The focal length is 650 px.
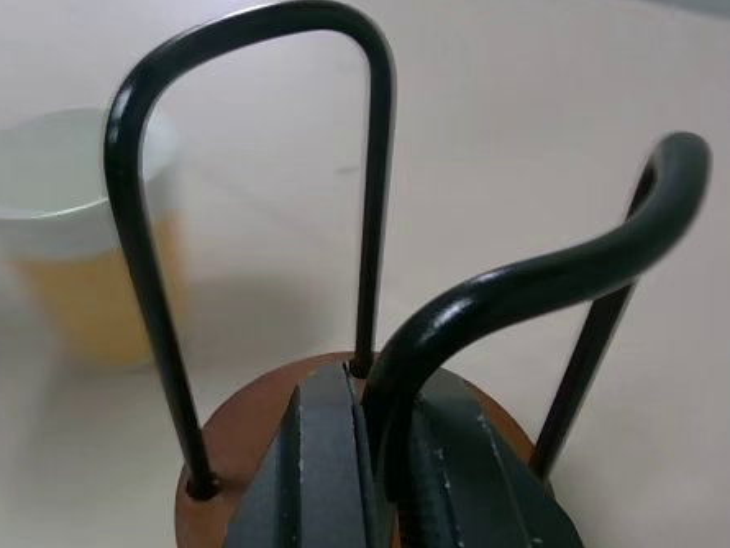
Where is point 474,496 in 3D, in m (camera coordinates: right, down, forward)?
(0.011, 0.023, 0.067)

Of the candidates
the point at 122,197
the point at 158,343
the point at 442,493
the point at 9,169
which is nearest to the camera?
the point at 442,493

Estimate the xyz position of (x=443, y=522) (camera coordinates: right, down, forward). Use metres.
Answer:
(0.008, 0.025, 0.065)

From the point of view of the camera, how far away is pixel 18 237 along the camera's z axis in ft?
0.677

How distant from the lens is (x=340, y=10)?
4.18 inches

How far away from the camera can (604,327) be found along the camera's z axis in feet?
0.389

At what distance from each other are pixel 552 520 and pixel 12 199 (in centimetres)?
22.1

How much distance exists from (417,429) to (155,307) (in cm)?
5.5

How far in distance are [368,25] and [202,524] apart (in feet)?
0.359

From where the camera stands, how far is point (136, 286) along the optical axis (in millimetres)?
107

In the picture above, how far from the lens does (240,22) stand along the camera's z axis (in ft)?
0.313

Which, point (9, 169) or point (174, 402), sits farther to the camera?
point (9, 169)

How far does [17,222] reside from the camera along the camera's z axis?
0.663ft

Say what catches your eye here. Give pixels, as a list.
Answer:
- holder (274, 266)

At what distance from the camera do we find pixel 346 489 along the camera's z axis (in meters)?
0.066

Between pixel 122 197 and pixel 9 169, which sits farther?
pixel 9 169

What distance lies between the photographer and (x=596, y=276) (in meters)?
0.071
